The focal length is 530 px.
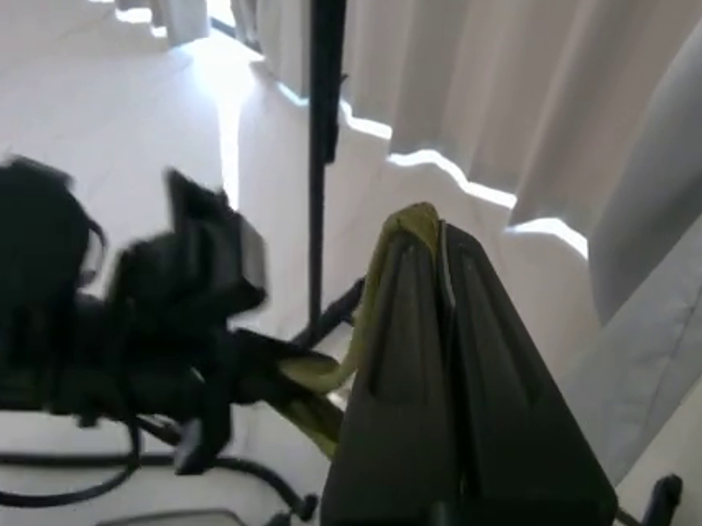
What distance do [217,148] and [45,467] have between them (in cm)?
92.1

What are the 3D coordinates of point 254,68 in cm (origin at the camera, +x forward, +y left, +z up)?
(183.1, 32.9, 66.6)

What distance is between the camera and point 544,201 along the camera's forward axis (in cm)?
137.5

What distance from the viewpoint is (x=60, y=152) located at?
149.5 centimetres

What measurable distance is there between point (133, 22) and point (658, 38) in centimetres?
175.6

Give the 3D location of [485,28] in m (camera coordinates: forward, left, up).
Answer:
(1.246, -0.323, 0.562)

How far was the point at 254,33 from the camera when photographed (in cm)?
181.2

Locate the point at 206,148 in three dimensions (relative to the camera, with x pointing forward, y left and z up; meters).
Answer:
(1.541, 0.409, 0.327)

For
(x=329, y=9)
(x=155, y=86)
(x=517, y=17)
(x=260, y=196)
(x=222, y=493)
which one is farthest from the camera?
(x=155, y=86)

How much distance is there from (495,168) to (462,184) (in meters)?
0.108

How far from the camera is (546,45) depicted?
45.94 inches

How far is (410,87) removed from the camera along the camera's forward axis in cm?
143.4

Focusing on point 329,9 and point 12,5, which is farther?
point 12,5

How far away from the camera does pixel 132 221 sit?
1342mm

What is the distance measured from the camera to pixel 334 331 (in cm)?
115.3

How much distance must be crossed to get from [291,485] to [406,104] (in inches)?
40.07

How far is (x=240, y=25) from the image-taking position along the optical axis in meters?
1.832

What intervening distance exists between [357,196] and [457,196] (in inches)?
11.10

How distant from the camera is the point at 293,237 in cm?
133.5

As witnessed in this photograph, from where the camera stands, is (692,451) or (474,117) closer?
(692,451)

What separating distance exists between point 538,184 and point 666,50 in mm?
435

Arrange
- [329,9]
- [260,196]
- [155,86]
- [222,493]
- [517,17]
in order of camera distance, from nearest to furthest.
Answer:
[329,9] → [222,493] → [517,17] → [260,196] → [155,86]

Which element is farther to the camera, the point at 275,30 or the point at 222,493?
the point at 275,30
